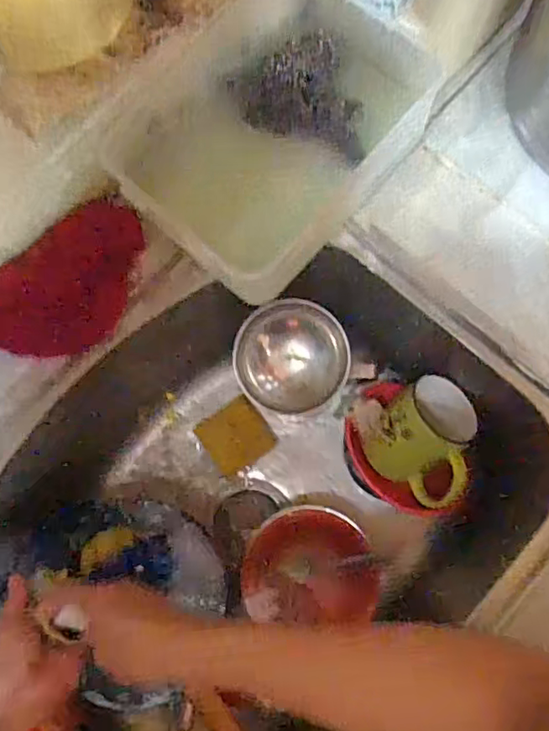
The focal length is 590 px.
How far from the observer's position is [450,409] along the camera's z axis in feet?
1.925

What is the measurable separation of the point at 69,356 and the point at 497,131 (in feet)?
1.519

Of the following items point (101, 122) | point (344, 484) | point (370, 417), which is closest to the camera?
point (101, 122)

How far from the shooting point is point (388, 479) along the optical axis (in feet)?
2.019

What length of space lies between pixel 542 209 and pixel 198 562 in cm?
49.0

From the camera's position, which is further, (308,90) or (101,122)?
(308,90)

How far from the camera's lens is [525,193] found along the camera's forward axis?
1.811 ft

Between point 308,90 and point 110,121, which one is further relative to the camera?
point 308,90

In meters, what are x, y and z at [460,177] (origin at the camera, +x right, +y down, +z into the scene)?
(0.176, -0.179, 0.558)

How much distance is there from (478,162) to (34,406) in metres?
0.479

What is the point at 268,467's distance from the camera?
0.736 m

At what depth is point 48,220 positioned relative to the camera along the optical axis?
50.2 cm

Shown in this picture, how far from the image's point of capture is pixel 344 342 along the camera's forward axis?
1.910 feet

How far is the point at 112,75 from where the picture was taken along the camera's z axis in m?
0.473

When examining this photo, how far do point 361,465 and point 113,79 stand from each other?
0.430 metres

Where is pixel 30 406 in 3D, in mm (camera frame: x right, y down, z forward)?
(-226, 38, 546)

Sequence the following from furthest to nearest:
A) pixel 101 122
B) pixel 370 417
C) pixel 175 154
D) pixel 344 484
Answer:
pixel 344 484
pixel 370 417
pixel 175 154
pixel 101 122

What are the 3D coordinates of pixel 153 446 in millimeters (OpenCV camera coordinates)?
(-147, 98, 712)

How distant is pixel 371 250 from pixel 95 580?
40.5cm

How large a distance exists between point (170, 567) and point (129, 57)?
0.477 meters

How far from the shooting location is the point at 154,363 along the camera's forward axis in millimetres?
711

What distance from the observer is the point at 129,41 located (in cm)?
46.8

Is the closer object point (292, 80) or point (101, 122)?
point (101, 122)
